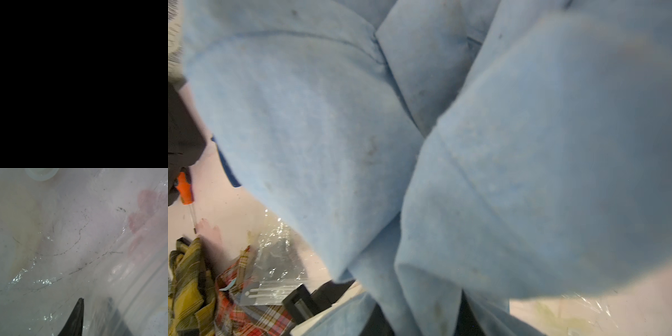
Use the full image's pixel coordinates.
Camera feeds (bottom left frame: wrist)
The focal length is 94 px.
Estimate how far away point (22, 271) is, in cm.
13.3
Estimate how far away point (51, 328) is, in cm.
12.7
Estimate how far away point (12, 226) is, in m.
0.138
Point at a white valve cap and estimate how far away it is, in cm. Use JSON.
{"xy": [41, 173], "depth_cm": 14.1}
